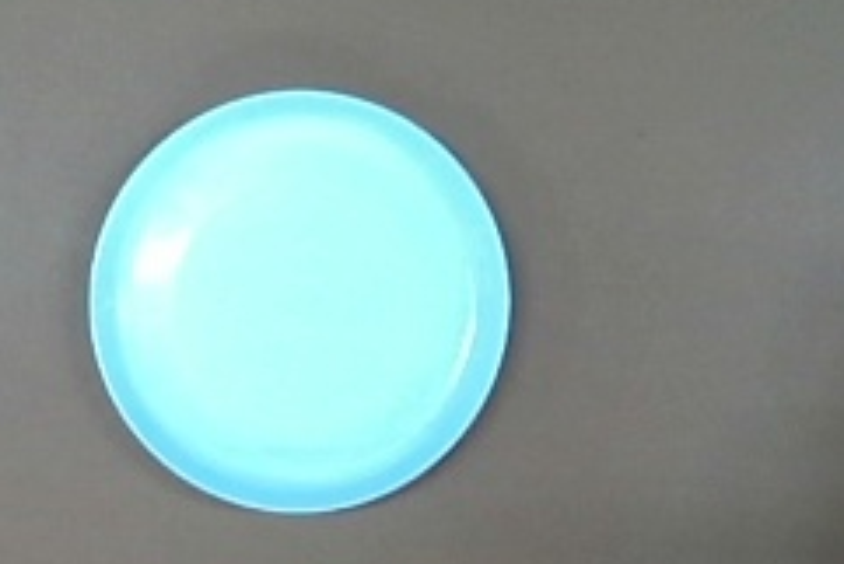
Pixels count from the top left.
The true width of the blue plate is 186 mm.
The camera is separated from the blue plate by 616 mm.
